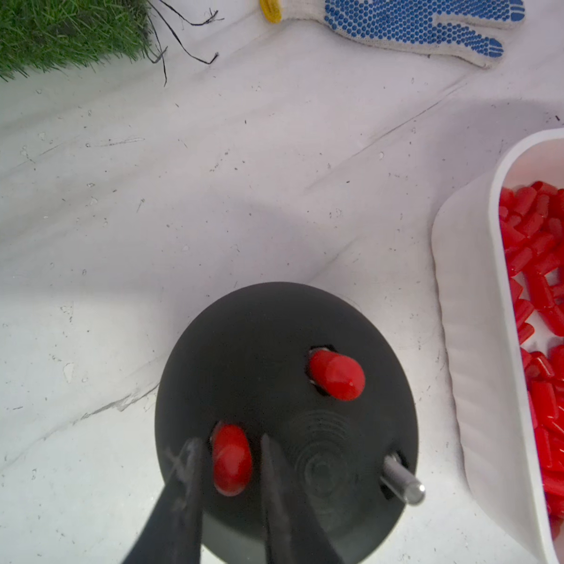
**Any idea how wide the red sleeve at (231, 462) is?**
11 mm

